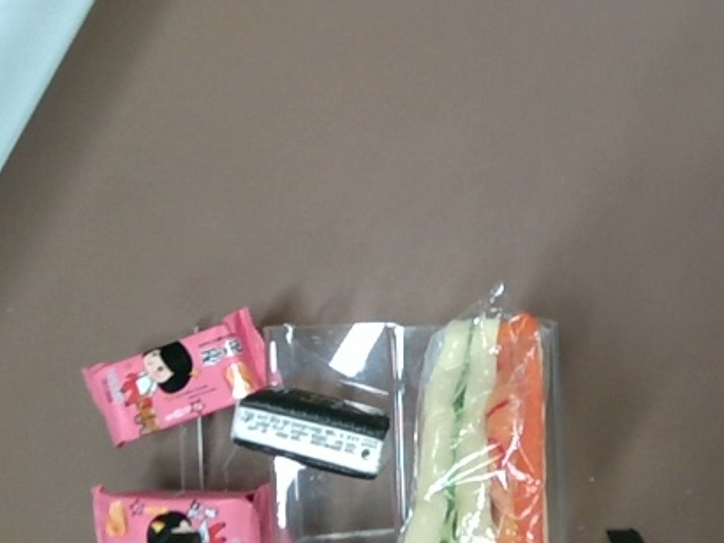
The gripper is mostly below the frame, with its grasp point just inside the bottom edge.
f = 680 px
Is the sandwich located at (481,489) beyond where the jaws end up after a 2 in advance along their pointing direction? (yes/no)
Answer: yes
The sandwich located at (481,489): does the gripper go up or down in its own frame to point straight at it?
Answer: down
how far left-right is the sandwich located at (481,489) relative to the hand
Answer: right: 2.0 cm
